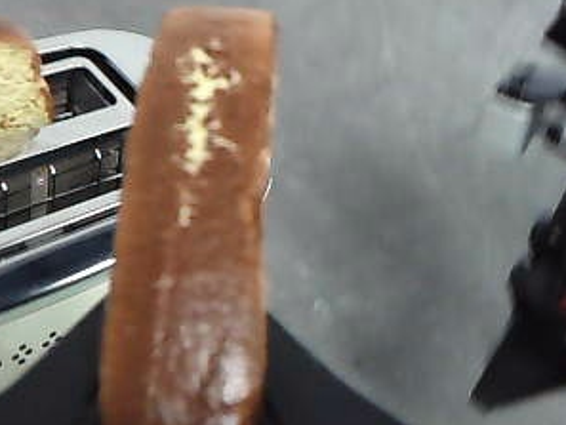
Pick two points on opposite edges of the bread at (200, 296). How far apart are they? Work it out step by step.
True span ≈ 1.6 cm
Edge pixels: (110, 293), (264, 299)
Span in the image = √((264 - 110)² + (299 - 293)²) = 154 px
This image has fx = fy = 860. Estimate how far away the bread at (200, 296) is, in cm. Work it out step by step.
Depth = focal length · true span / span in the image = 860 · 1.6 / 154 = 8.9 cm
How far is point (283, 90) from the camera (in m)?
0.788
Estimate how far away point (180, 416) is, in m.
0.085
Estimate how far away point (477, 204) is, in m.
0.701
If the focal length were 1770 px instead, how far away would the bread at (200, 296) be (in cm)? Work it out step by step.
Depth = focal length · true span / span in the image = 1770 · 1.6 / 154 = 18.4 cm
